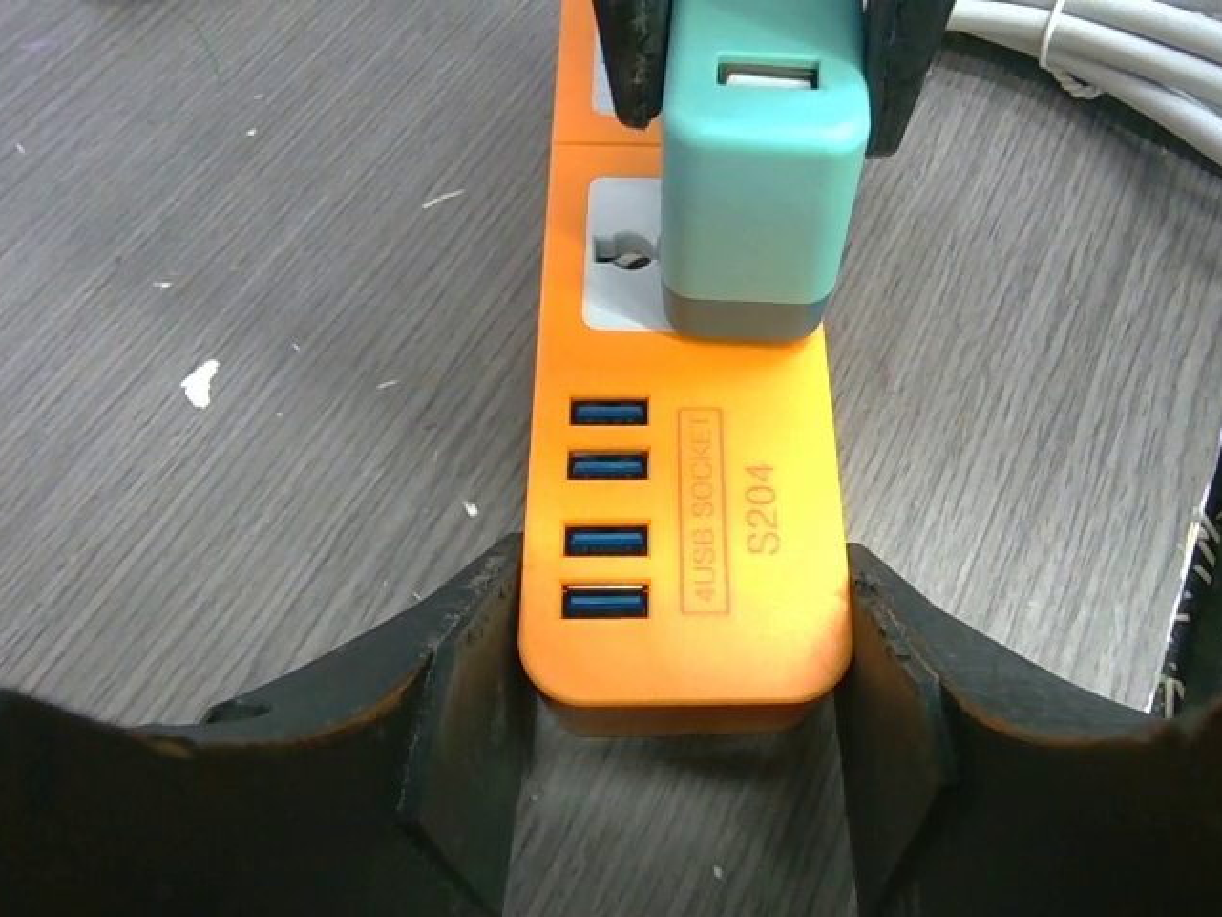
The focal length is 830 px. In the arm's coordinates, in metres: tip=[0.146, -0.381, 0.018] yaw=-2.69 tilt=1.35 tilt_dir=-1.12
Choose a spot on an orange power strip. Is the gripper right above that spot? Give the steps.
Orange power strip: pixel (682, 629)
Where the gripper would land: (682, 563)
Offset right in the picture ≈ -0.001 m
Offset up in the picture ≈ -0.020 m
Picture right, in the arm's axes = (cos(yaw), sin(yaw)) = (cos(-2.69), sin(-2.69)) = (-0.900, -0.436)
Picture up, in the arm's axes = (-sin(yaw), cos(yaw)) = (0.436, -0.900)
Move = offset right · picture right + offset up · picture up = -0.001 · (-0.900, -0.436) + (-0.020) · (0.436, -0.900) = (-0.008, 0.018) m
Target = tip + move = (0.146, -0.381) + (-0.008, 0.018) = (0.138, -0.363) m
Distance to move = √((-0.008)² + 0.018²) = 0.01970 m
Lined up (within 0.02 m)? 0.01970 < 0.02, so yes
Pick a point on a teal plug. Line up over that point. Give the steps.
Teal plug: pixel (766, 104)
Where the gripper would land: (682, 563)
Offset right in the picture ≈ 0.008 m
Offset up in the picture ≈ 0.031 m
Picture right, in the arm's axes = (cos(yaw), sin(yaw)) = (cos(-2.69), sin(-2.69)) = (-0.900, -0.436)
Picture up, in the arm's axes = (-sin(yaw), cos(yaw)) = (0.436, -0.900)
Move = offset right · picture right + offset up · picture up = 0.008 · (-0.900, -0.436) + 0.031 · (0.436, -0.900) = (0.006, -0.031) m
Target = tip + move = (0.146, -0.381) + (0.006, -0.031) = (0.152, -0.412) m
Distance to move = √(0.006² + (-0.031)²) = 0.032 m
Lined up before the move (within 0.02 m)? 0.032 ≥ 0.02, so no
